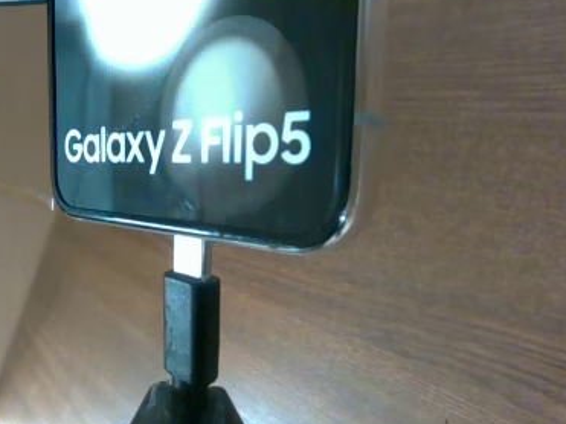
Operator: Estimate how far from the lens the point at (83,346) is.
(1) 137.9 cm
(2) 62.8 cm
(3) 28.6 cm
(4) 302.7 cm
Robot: 2
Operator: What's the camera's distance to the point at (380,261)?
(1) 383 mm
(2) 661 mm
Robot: 1
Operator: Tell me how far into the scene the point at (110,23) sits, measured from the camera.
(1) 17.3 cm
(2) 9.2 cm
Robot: 2
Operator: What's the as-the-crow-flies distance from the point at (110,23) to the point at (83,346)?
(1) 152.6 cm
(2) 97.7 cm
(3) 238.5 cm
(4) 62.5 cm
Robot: 4
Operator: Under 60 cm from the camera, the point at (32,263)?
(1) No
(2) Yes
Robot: 1
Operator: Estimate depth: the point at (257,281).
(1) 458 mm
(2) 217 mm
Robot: 1
